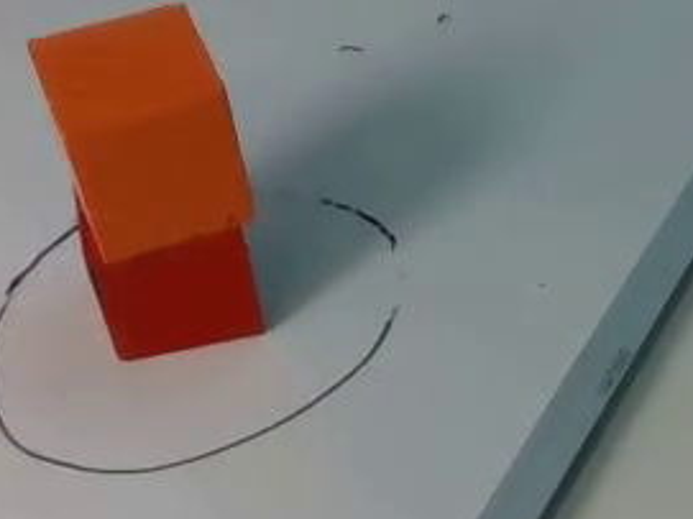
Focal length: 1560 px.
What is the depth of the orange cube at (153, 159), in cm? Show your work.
True size ≈ 6.9 cm
Opposite edges: (113, 22), (178, 242)
Size in the image = √((178 - 113)² + (242 - 22)²) = 229 px
Depth = focal length × true size / size in the image = 1560 × 6.9 / 229 = 47.0 cm
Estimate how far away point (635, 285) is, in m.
0.546
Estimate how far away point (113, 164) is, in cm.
46.1
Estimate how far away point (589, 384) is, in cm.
51.7
